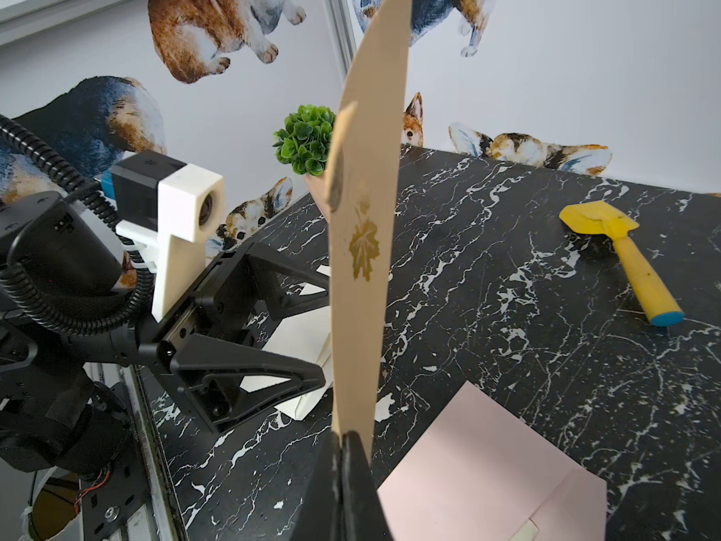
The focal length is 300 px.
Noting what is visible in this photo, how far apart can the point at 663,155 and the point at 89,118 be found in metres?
0.871

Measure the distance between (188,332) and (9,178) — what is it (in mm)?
516

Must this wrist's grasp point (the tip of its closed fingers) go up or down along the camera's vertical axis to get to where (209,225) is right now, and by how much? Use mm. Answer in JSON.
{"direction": "up", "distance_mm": 75}

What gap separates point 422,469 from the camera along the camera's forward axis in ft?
0.934

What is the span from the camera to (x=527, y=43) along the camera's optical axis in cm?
49.3

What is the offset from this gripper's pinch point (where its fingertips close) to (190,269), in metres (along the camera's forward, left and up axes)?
(0.094, 0.104, 0.052)

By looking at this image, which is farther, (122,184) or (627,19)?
(627,19)

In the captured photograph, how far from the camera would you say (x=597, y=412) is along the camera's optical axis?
0.933ft

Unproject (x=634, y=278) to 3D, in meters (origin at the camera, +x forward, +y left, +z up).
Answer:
(0.340, -0.291, -0.009)

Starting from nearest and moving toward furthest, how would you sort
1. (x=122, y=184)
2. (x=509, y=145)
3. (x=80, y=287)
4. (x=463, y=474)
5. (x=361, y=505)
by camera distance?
(x=361, y=505) < (x=122, y=184) < (x=80, y=287) < (x=463, y=474) < (x=509, y=145)

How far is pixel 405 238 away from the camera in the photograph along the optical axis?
51.0 cm

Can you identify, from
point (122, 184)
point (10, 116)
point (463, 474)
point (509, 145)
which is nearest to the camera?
point (122, 184)

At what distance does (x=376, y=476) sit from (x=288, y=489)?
9.2 centimetres

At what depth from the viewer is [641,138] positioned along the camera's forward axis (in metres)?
0.462

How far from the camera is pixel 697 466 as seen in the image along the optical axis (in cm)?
24.7

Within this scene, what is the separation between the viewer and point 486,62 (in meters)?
0.547

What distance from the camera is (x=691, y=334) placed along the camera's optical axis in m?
0.311

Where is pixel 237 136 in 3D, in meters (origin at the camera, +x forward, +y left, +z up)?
(0.630, 0.263, 0.264)

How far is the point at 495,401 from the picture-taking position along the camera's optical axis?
1.012 feet

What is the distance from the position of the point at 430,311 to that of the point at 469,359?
0.078m

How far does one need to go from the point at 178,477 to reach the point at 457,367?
1.115 ft

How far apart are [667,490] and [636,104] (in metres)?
0.451

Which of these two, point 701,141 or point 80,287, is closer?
point 80,287

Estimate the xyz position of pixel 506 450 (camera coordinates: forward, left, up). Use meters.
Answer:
(0.280, -0.131, -0.152)

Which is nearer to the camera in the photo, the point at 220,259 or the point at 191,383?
the point at 191,383

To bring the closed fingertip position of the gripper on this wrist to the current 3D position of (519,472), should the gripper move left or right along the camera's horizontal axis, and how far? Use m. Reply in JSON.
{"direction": "right", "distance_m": 0.141}

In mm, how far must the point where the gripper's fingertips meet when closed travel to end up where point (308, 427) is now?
274
